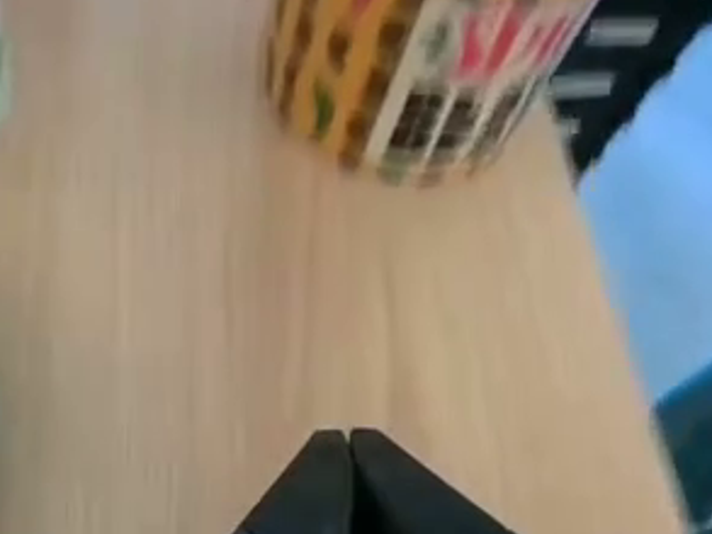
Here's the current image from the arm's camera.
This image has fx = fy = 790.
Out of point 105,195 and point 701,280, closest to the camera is point 105,195.
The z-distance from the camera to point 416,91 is 16.2 cm.
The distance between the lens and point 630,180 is 148.5 cm.
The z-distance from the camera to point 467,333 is 16.4 cm.
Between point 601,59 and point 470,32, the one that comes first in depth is point 470,32.
